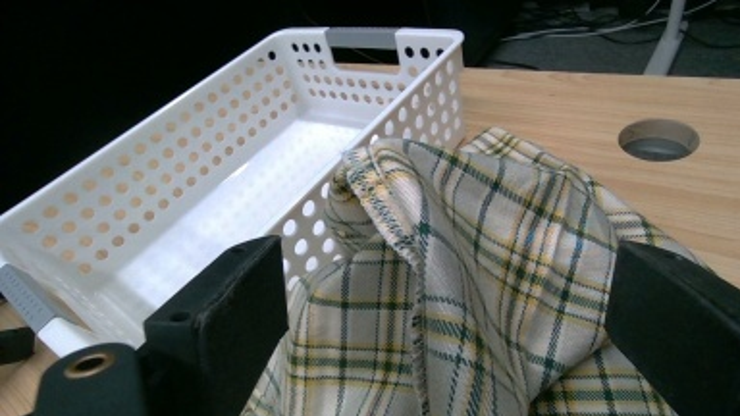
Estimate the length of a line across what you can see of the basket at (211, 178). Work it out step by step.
Physical span ≈ 28.7 cm
Opposite edges: (35, 326), (462, 40)
Apparent span = √((462 − 35)² + (326 − 40)²) = 514 px
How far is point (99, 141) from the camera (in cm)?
114.5
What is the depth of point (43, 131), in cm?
104.4
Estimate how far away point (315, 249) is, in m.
0.231
